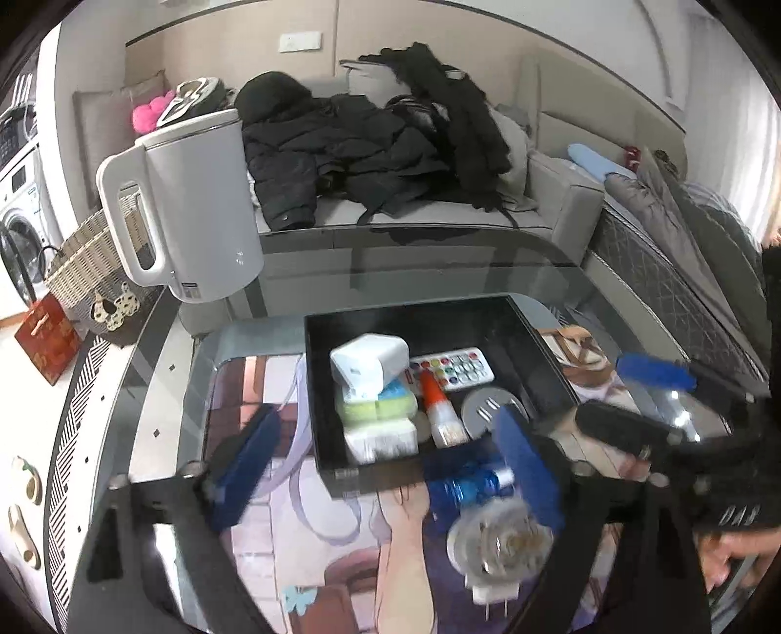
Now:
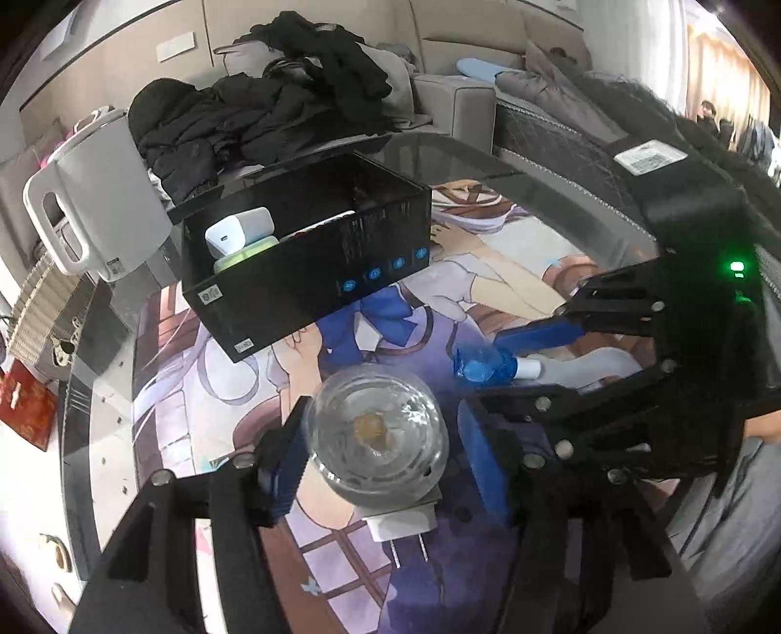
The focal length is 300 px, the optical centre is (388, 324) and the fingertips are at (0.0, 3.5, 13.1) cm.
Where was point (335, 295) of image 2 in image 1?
[453, 468]
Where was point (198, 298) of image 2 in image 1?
[333, 474]
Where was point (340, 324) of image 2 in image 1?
[449, 492]
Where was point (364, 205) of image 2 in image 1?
[494, 349]
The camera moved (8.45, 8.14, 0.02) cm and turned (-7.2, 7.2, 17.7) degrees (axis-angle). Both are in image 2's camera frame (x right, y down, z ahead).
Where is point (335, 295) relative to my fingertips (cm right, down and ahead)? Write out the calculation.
Match in image 1: (453, 468)
Lens distortion: too large to triangulate
Depth by eye ≈ 20.6 cm
Right of the camera = (x − centre x) × depth ÷ focal length = (335 − 388) × 20.6 ÷ 300 = -3.6 cm
Down from the camera = (y − centre y) × depth ÷ focal length = (295 − 324) × 20.6 ÷ 300 = -2.0 cm
Offset = (right, down, depth) − fingertips = (-3.6, -2.0, 20.6) − (0.0, 3.5, 13.1) = (-3.6, -5.5, 7.5) cm
Between the fingers? no
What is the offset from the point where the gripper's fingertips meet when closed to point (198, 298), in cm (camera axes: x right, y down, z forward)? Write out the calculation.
Match in image 1: (333, 474)
Lens distortion: too large to triangulate
Depth by eye ≈ 14.4 cm
Right of the camera ≈ -10.6 cm
Down from the camera ≈ -1.4 cm
Offset = (right, down, depth) − fingertips = (-10.6, -1.4, 14.4) − (0.0, 3.5, 13.1) = (-10.6, -4.9, 1.3) cm
Between the fingers? no
